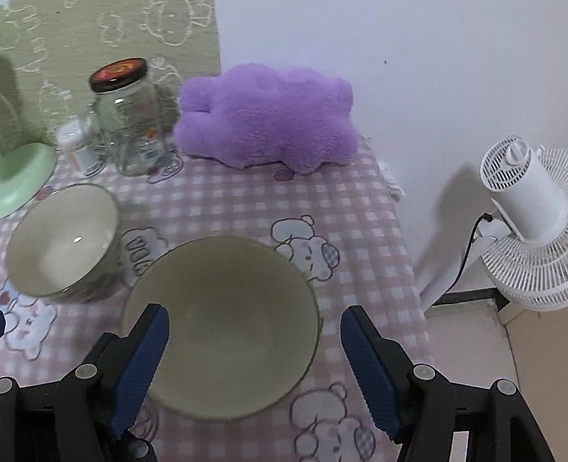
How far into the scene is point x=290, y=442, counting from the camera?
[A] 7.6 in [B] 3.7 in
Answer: A
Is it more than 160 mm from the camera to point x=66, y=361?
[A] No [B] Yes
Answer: B
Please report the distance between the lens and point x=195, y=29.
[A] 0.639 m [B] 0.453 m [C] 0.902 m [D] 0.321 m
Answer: D
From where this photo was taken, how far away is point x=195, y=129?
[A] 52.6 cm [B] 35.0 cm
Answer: B
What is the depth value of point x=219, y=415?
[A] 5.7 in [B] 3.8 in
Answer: A
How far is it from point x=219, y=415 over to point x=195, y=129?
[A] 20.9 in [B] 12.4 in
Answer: B
